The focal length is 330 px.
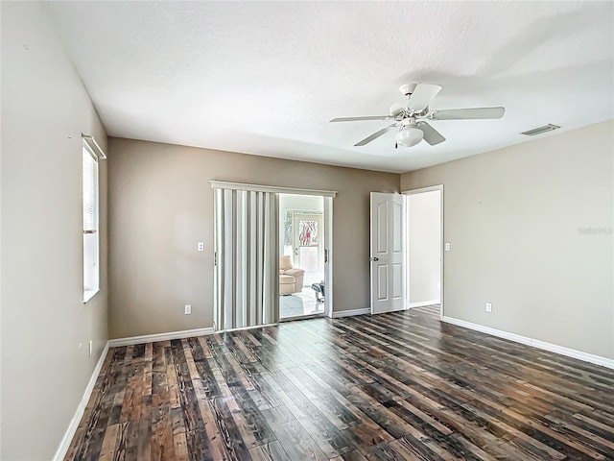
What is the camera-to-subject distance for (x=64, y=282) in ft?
6.79

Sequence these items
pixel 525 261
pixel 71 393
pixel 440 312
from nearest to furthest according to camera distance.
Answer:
pixel 71 393
pixel 525 261
pixel 440 312

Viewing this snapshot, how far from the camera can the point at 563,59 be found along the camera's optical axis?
219 cm

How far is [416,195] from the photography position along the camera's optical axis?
6348 mm

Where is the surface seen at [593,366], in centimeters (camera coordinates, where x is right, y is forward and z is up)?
(297, 340, -141)

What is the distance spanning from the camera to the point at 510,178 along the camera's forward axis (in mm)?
4332

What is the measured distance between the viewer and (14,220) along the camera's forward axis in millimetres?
1391

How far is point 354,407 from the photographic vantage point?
256 cm

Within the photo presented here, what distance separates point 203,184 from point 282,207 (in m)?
3.80

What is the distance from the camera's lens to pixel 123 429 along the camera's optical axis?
2.27 meters

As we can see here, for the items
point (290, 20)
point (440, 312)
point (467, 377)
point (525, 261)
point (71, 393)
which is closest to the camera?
point (290, 20)

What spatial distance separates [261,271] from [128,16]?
140 inches

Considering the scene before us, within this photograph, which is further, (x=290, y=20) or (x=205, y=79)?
(x=205, y=79)

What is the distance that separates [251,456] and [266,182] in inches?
142

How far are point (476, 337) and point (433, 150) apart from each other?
2589 millimetres

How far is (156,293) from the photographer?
420cm

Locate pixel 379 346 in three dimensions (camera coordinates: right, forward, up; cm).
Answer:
(89, 403, -142)

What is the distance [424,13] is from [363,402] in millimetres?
2697

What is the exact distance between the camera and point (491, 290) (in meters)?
4.57

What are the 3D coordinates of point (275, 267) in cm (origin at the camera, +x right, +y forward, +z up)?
(-47, 498, -56)

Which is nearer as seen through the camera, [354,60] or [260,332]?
[354,60]

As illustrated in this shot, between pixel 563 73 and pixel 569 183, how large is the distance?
1863 millimetres
